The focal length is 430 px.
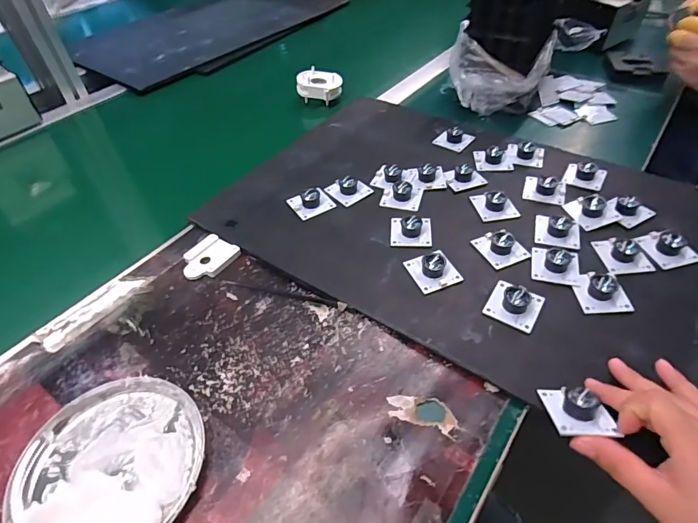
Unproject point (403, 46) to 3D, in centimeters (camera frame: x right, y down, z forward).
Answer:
(11.1, -44.1, 87.5)

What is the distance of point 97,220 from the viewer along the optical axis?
2.892 ft

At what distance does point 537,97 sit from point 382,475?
0.584 metres

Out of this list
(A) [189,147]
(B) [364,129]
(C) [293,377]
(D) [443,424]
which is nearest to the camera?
(D) [443,424]

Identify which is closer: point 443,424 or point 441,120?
point 443,424

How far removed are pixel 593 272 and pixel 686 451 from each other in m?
0.177

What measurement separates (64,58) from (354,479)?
2.583 ft

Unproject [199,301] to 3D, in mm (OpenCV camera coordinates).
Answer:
(-144, 39, 411)

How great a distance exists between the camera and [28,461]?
306 millimetres

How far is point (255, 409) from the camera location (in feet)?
1.097

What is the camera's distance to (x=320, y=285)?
16.00 inches

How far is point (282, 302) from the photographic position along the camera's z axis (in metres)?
0.407

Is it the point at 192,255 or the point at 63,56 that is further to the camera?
the point at 63,56

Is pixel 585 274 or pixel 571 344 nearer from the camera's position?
pixel 571 344

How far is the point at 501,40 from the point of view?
58.0 cm

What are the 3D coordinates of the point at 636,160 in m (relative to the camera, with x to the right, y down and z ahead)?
(0.400, -0.141, 0.596)

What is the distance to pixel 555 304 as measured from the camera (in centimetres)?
38.1

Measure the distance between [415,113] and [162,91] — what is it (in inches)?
18.74

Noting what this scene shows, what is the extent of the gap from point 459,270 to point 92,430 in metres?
0.337

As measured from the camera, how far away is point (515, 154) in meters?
0.545

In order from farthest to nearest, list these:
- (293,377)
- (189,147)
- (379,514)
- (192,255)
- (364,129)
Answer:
(189,147), (364,129), (192,255), (293,377), (379,514)

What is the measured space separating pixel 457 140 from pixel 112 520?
532 mm

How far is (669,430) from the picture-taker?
0.257 m
